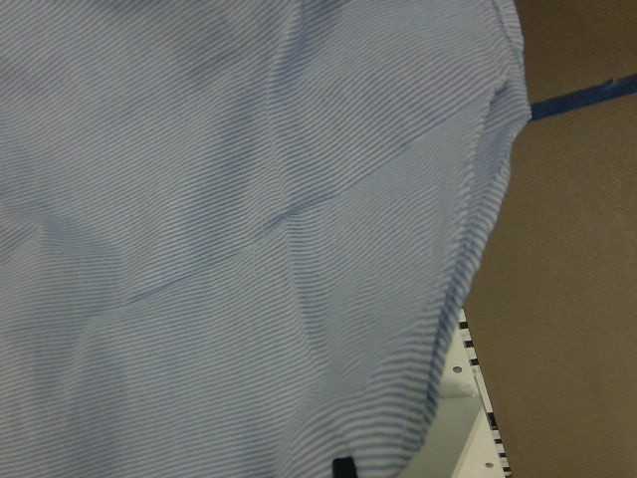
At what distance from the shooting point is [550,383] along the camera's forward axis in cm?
36.7

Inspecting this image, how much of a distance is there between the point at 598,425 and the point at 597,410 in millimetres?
18

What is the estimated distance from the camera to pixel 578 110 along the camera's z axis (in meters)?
0.260

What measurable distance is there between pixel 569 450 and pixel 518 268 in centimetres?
20.2

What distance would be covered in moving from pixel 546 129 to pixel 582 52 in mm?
44

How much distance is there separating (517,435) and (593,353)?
0.110 m

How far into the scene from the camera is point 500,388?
14.91 inches

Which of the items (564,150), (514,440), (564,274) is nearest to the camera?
(564,150)

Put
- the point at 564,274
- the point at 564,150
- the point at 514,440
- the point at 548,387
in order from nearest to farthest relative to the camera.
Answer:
the point at 564,150 < the point at 564,274 < the point at 548,387 < the point at 514,440

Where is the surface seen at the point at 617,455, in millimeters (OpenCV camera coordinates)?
(256, 187, 393)

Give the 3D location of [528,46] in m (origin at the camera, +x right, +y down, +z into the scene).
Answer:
(0.112, -0.103, 0.248)

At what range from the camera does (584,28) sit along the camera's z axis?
239mm

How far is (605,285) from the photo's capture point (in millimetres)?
314

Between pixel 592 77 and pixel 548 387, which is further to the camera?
pixel 548 387

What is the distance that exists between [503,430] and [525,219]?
210 millimetres

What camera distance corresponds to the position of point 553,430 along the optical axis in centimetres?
39.2

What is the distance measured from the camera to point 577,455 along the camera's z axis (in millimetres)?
402

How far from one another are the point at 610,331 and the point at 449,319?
22.9 centimetres

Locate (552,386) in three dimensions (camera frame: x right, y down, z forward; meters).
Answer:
(0.187, 0.120, 0.368)

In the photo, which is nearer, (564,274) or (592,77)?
(592,77)

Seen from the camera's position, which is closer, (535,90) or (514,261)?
(535,90)

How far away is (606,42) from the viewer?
9.46 inches

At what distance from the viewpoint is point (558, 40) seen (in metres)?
0.244
